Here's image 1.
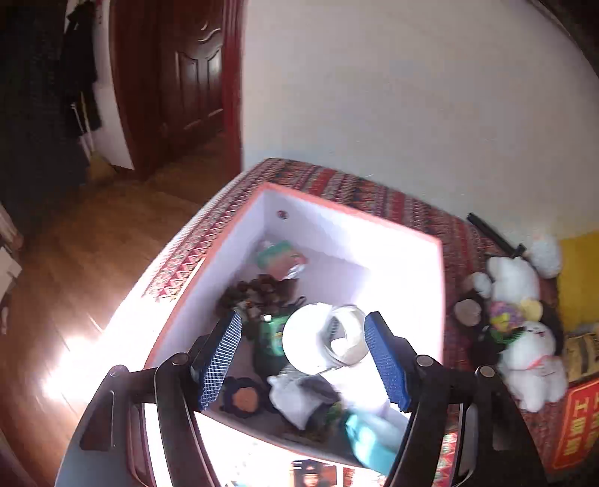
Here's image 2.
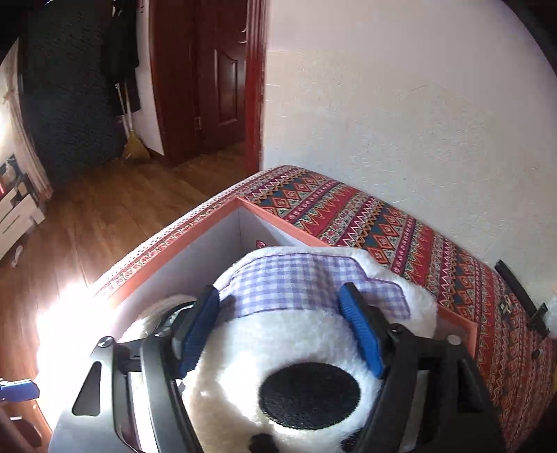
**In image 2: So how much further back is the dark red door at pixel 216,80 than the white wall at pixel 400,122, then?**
30.3 inches

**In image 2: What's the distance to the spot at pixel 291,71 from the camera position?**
19.4 inches

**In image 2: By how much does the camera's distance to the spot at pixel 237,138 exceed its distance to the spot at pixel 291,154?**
39.0 inches

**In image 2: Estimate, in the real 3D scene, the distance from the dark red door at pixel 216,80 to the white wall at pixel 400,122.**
51.7 inches

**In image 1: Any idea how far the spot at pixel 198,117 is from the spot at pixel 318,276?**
64.9 inches

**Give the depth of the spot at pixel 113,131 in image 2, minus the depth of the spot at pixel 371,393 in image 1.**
39.3 inches

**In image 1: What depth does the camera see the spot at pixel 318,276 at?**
16.6 inches

